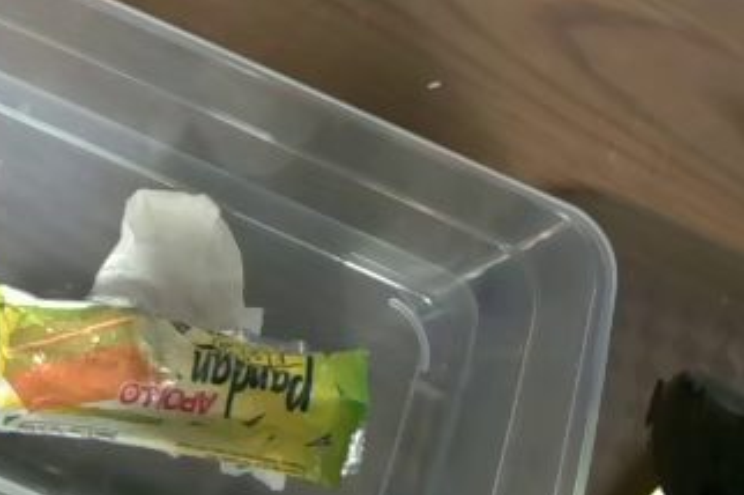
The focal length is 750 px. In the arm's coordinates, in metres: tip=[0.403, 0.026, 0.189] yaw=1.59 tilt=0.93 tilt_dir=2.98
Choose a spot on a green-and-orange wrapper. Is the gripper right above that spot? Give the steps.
Green-and-orange wrapper: at (84, 368)
Going straight down, the gripper lands at: (172, 476)
Offset right in the image ≈ -0.033 m
Offset up in the image ≈ 0.030 m
Image right, in the arm's axes = (cos(yaw), sin(yaw)) = (cos(1.59), sin(1.59)) = (-0.019, 1.000)
Image up, in the arm's axes = (-sin(yaw), cos(yaw)) = (-1.000, -0.019)
Move = offset right × image right + offset up × image up = -0.033 × (-0.019, 1.000) + 0.030 × (-1.000, -0.019) = (-0.029, -0.034) m
Target = tip + move = (0.403, 0.026) + (-0.029, -0.034) = (0.374, -0.008) m
Distance to move = √((-0.029)² + (-0.034)²) = 0.045 m
Lined up (within 0.02 m)? 0.045 ≥ 0.02, so no
